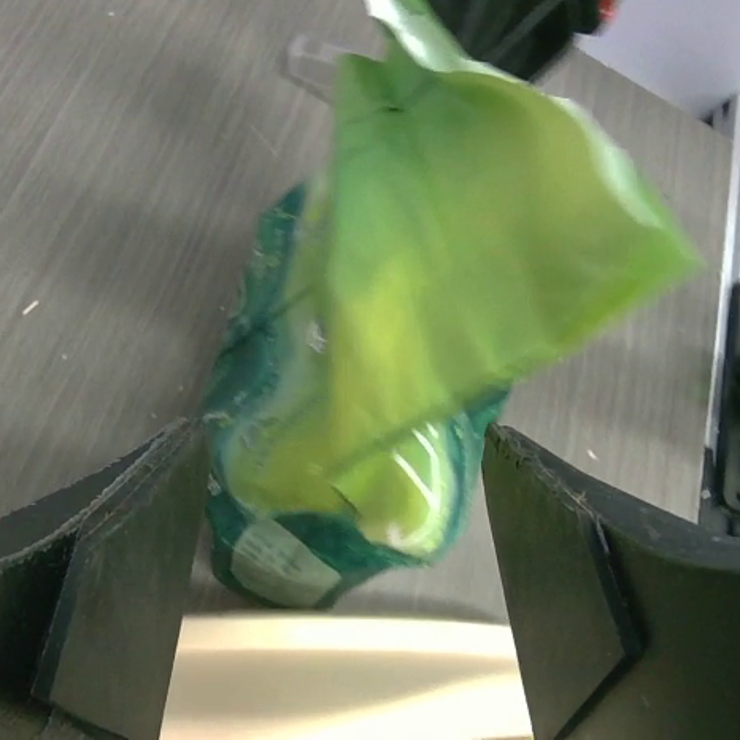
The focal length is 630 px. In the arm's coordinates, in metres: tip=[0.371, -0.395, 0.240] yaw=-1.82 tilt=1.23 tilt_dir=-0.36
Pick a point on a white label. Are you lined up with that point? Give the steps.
White label: at (273, 566)
Where the gripper would land if lowered straight down: (294, 475)
Error right in the picture ~ 0.009 m (as if seen from straight overhead; perspective puts the point's pixel left of the landing spot)
Error up in the picture ~ -0.026 m
Picture right, in the arm's axes = (cos(yaw), sin(yaw)) = (cos(-1.82), sin(-1.82)) = (-0.247, -0.969)
Picture up, in the arm's axes = (-sin(yaw), cos(yaw)) = (0.969, -0.247)
Move = error right * picture right + error up * picture up = 0.009 * (-0.247, -0.969) + (-0.026) * (0.969, -0.247) = (-0.027, -0.002) m
New position = tip + move = (0.371, -0.395) + (-0.027, -0.002) = (0.344, -0.397) m
Distance to move = sqrt((-0.027)**2 + (-0.002)**2) = 0.027 m
Lined up (within 0.02 m)? 0.027 >= 0.02, so no
